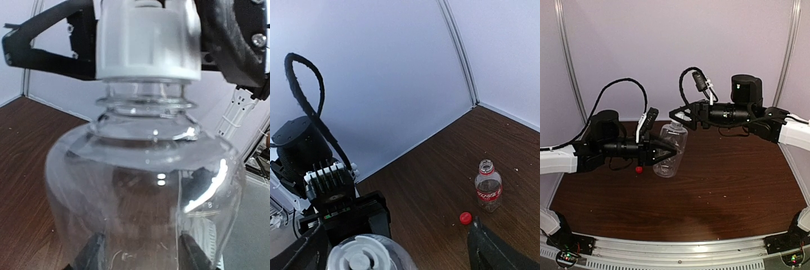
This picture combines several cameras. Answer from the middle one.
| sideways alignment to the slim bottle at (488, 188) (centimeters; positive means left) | -19.3 |
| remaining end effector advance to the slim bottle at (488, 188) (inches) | 8.6 |
